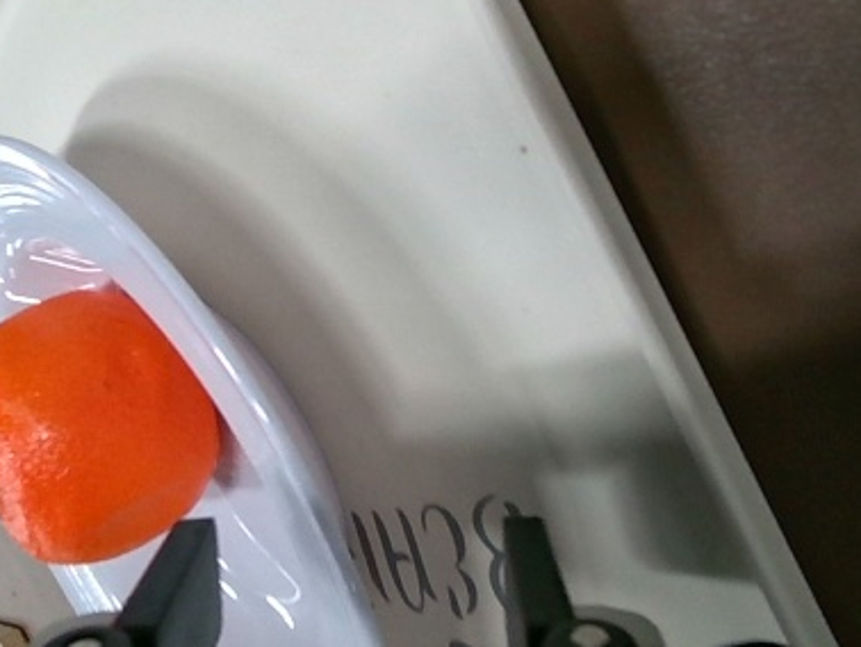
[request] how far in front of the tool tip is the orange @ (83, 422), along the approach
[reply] 49 mm.
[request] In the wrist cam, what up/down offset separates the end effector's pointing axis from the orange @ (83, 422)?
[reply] 9 mm up.
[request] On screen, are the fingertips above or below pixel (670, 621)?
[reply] Above.
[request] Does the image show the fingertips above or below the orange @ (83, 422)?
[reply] Below.
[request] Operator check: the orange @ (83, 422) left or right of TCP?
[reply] Left.
